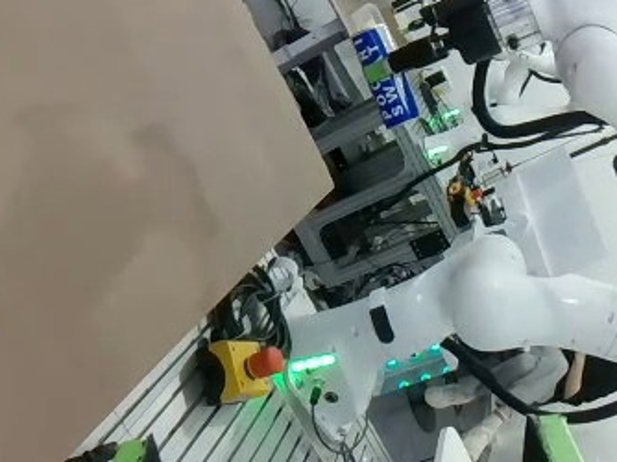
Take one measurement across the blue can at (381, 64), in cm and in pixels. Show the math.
Physical size ≈ 12.9 cm
Opposite edges: (367, 29), (404, 120)
Size in the image = √((404 - 367)² + (120 - 29)²) = 98 px
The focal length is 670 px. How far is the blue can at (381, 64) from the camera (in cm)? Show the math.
Distance = focal length · physical size / size in the image = 670 · 12.9 / 98 = 88.2 cm
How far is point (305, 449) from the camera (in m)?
1.02
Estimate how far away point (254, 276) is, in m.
1.04
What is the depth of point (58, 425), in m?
0.47
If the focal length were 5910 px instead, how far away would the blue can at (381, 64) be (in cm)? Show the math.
Distance = focal length · physical size / size in the image = 5910 · 12.9 / 98 = 777.9 cm
